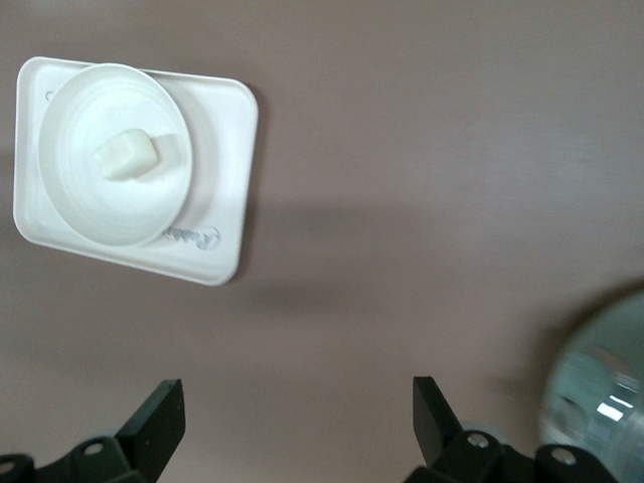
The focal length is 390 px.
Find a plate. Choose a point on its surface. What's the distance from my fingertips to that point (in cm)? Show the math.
Where the fingertips would meet: pixel (298, 384), depth: about 16.4 cm
Plate: pixel (108, 100), depth: about 43.6 cm
Ahead = object depth - fingertip depth = 43.6 - 16.4 = 27.2 cm
Right of the fingertips: about -23.3 cm
Down from the fingertips: about -22.1 cm
Distance = sqrt(ahead^2 + right^2 + down^2) = sqrt(27.2^2 + (-23.3)^2 + (-22.1)^2) = 42.1 cm
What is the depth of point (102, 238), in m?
0.456
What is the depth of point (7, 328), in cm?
52.2
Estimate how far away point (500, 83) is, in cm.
35.2
